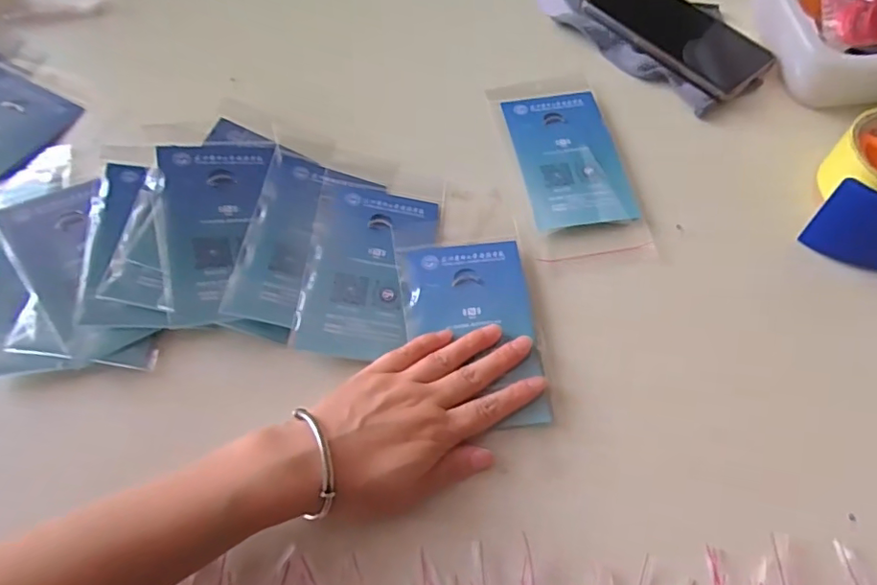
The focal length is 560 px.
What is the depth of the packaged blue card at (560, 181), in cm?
44.0
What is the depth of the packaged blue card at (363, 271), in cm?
39.9
